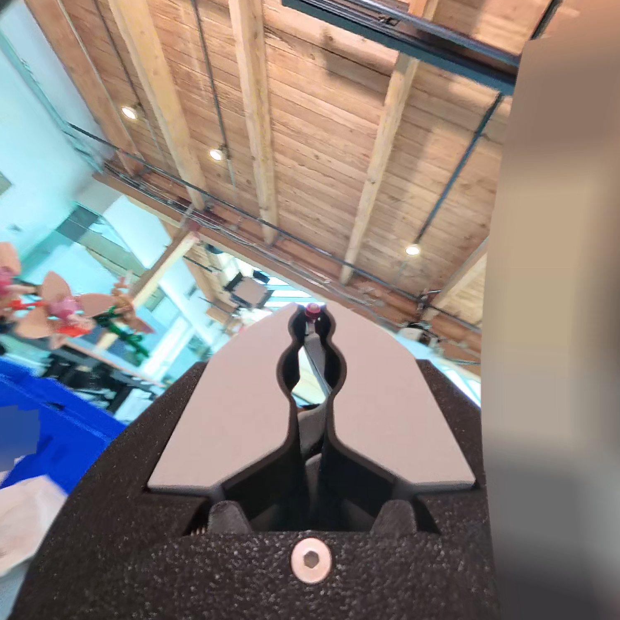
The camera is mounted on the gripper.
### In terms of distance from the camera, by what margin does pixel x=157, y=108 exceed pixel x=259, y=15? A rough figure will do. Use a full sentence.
The extra depth of pixel x=157, y=108 over pixel x=259, y=15 is 1.1 meters.

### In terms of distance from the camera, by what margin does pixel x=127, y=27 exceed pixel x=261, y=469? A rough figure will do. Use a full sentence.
The extra depth of pixel x=127, y=27 over pixel x=261, y=469 is 3.0 meters.

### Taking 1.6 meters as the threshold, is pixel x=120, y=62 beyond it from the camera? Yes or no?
Yes.

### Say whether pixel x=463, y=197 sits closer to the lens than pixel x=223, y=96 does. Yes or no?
Yes.

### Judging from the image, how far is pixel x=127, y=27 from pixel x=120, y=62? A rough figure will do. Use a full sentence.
The Euclidean distance from pixel x=127, y=27 to pixel x=120, y=62 measures 1.0 meters.

